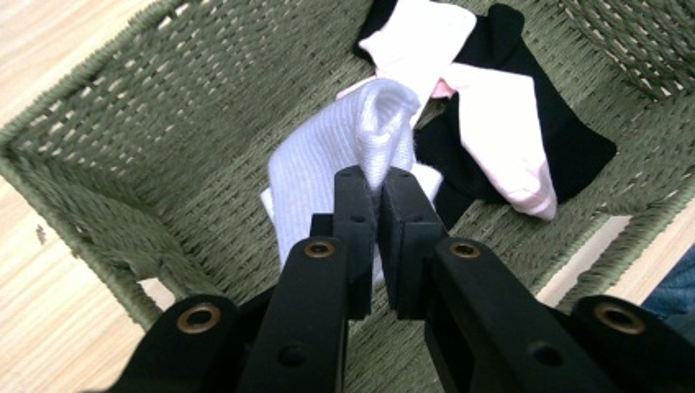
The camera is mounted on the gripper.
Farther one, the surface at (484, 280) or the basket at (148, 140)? basket at (148, 140)
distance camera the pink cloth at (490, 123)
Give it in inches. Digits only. 10.6
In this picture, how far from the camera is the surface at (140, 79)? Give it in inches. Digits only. 8.1
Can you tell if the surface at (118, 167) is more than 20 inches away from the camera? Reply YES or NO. NO
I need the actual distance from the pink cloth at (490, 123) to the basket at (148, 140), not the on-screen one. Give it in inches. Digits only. 9.9
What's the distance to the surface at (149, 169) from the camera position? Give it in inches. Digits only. 11.1
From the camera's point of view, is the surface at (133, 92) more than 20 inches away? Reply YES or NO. NO
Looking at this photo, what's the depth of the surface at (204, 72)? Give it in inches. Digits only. 9.6
